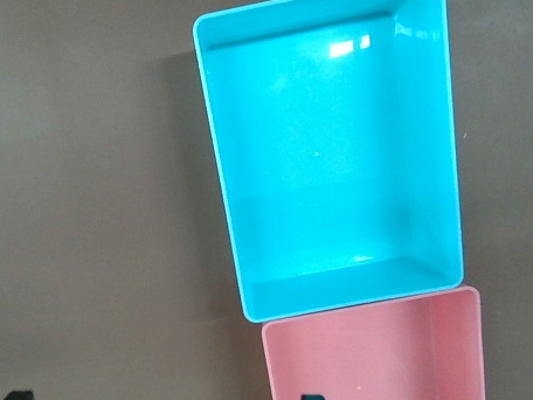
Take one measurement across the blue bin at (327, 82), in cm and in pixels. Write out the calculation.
Physical size ≈ 25.5 cm
Edges: (219, 168), (452, 126)
Apparent size = √((452 − 219)² + (168 − 126)²) = 237 px
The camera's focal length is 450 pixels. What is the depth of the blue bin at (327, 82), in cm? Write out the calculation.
Depth = focal length × physical size ÷ apparent size = 450 × 25.5 ÷ 237 = 48.4 cm
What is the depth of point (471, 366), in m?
0.529
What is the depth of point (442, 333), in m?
0.578
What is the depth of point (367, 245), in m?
0.576
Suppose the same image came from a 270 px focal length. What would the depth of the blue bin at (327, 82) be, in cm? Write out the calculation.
Depth = focal length × physical size ÷ apparent size = 270 × 25.5 ÷ 237 = 29.1 cm
